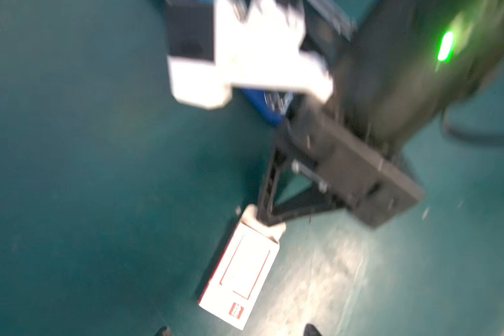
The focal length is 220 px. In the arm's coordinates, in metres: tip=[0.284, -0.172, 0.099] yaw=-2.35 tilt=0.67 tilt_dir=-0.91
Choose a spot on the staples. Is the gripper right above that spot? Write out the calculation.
Staples: pixel (241, 274)
Going straight down, the gripper lands at: (223, 292)
Error right in the picture ≈ 0.014 m
Error up in the picture ≈ 0.013 m
Picture right, in the arm's axes = (cos(yaw), sin(yaw)) = (cos(-2.35), sin(-2.35)) = (-0.703, -0.711)
Picture up, in the arm's axes = (-sin(yaw), cos(yaw)) = (0.711, -0.703)
Move = error right × picture right + error up × picture up = 0.014 × (-0.703, -0.711) + 0.013 × (0.711, -0.703) = (-0.001, -0.019) m
Target = tip + move = (0.284, -0.172) + (-0.001, -0.019) = (0.283, -0.191) m
Distance to move = √((-0.001)² + (-0.019)²) = 0.019 m
Lined up (within 0.02 m)? 0.019 < 0.02, so yes
